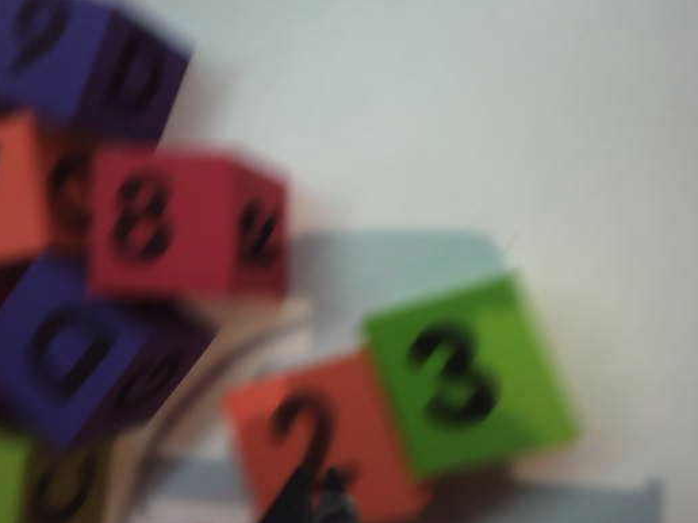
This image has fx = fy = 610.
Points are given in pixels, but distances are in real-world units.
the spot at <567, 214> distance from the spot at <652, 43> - 6.7 centimetres
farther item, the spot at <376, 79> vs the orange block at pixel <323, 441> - the spot at <376, 79>
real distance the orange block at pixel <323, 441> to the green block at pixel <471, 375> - 4.7 centimetres
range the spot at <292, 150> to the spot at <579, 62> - 11.2 centimetres
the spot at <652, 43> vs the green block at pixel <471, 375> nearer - the green block at pixel <471, 375>
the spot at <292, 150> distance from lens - 24.3 centimetres
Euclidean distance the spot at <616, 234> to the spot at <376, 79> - 10.6 centimetres
